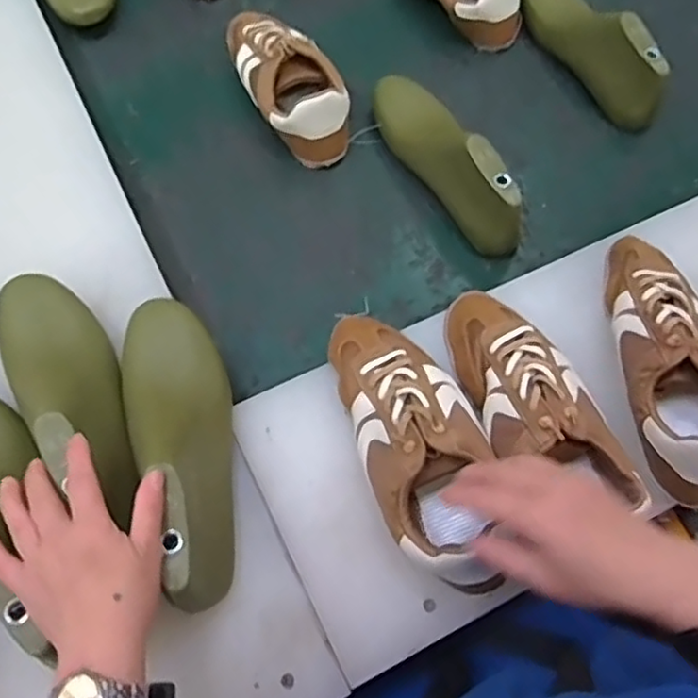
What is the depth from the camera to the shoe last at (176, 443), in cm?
51.9
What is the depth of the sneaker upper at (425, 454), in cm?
51.1
